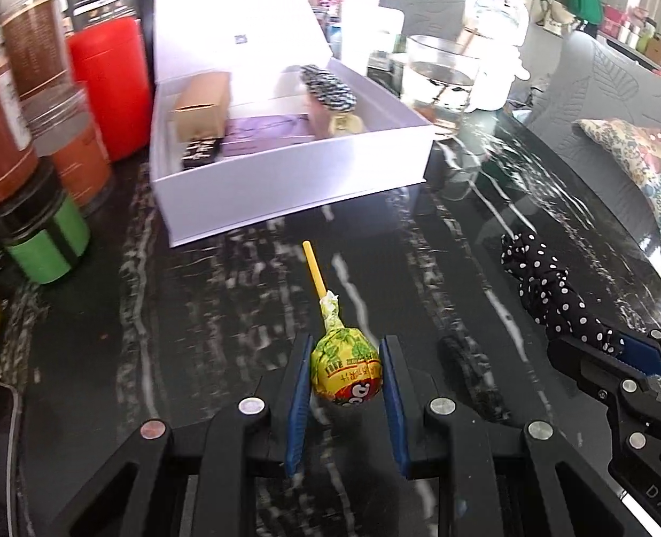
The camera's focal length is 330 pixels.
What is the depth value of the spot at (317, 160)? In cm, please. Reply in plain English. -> The spot at (317, 160) sits about 22.4 cm away.
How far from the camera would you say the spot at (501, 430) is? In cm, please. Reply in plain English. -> 6.9 cm, roughly.
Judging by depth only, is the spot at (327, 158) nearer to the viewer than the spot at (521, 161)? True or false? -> True
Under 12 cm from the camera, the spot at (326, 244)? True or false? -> False
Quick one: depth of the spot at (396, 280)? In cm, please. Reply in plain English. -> Somewhere near 21.6 cm.
